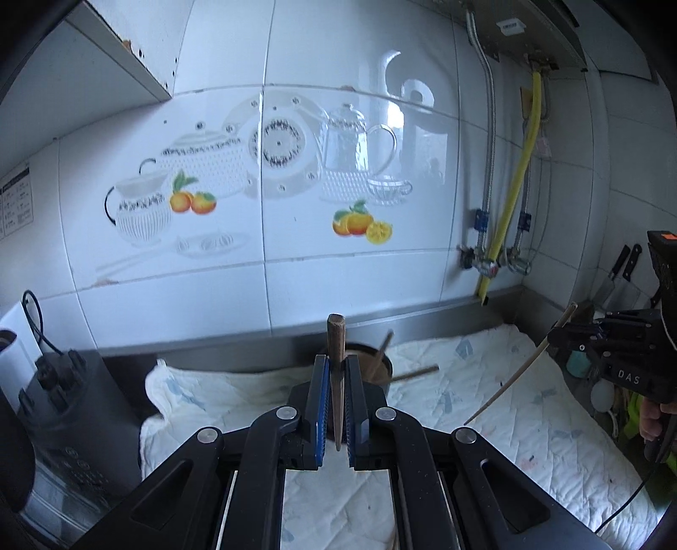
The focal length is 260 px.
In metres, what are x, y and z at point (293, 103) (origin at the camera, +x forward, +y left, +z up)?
(0.274, 0.061, 0.253)

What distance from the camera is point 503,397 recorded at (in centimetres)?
39.4

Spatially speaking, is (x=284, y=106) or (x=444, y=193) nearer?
(x=284, y=106)

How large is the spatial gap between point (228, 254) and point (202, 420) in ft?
0.867

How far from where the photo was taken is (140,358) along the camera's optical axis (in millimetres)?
308

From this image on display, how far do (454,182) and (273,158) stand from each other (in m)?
0.311

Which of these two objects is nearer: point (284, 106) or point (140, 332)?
point (284, 106)

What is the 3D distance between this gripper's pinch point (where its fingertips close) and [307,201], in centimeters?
27.0

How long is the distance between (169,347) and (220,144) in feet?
0.988

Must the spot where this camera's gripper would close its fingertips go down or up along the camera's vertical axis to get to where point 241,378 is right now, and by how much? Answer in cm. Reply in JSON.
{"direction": "down", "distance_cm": 10.0}

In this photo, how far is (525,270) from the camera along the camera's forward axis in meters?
0.456

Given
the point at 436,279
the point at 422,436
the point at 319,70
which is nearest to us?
the point at 422,436

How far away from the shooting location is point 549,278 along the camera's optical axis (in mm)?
517

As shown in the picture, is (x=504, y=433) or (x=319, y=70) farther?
(x=504, y=433)

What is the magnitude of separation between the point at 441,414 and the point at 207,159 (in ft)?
1.686

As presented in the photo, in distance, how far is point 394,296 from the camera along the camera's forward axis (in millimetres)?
462

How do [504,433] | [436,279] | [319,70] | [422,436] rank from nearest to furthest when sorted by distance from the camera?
[422,436]
[319,70]
[504,433]
[436,279]

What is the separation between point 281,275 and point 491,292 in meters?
0.485

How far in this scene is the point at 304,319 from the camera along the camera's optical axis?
16.46 inches

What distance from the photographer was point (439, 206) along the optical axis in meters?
0.416

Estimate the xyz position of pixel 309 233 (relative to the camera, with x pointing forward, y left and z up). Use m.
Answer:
(0.362, 0.043, 0.086)

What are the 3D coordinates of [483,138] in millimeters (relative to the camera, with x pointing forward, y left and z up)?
(386, -283, 304)

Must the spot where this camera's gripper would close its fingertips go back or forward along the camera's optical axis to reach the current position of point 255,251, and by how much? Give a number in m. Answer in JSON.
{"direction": "forward", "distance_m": 0.215}

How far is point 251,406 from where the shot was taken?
38.1cm

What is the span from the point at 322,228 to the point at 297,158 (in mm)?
107

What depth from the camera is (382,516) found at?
8.89 inches

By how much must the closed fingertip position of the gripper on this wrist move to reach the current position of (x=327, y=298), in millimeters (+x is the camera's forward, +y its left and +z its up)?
(286, 18, 27)
